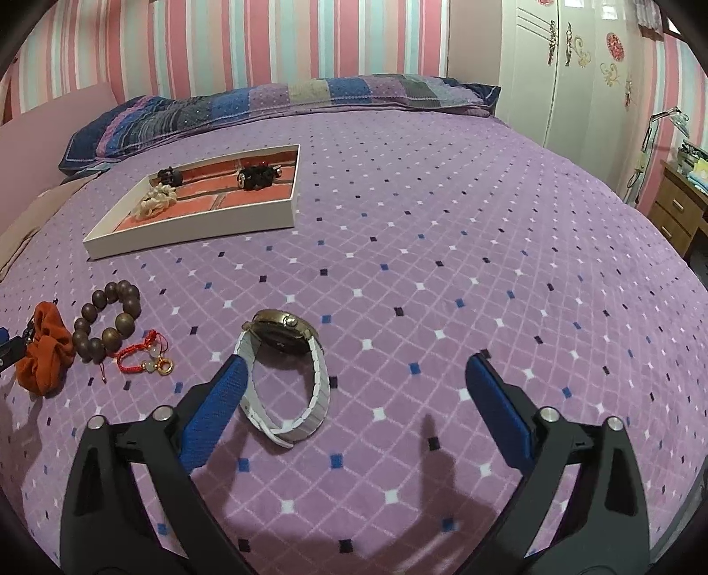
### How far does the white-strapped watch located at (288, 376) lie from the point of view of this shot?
16.3 centimeters

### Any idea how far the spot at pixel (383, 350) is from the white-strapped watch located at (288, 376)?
6.5 centimeters

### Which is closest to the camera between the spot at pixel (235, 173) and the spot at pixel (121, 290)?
the spot at pixel (121, 290)

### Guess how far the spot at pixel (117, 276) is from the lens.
23.6 centimeters

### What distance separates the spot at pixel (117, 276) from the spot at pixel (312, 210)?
26.0 centimeters

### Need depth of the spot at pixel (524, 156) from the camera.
55.9 centimeters

